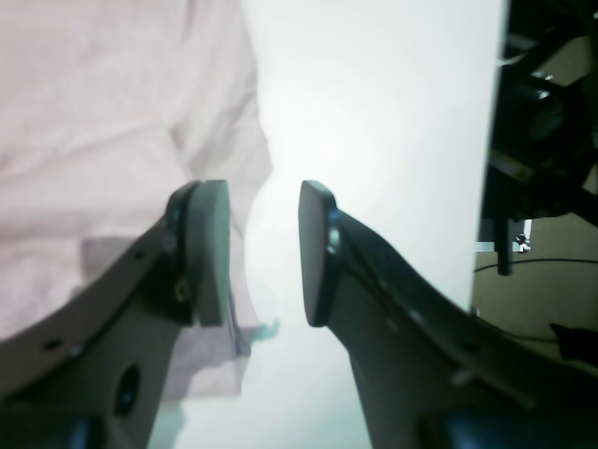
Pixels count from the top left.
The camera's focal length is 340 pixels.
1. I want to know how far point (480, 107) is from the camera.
approximately 0.356 m
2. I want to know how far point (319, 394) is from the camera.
approximately 0.295 m
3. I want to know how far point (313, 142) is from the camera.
approximately 0.267 m
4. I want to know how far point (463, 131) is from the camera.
approximately 0.347 m
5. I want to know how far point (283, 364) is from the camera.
approximately 0.275 m
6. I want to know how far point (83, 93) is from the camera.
approximately 0.193 m
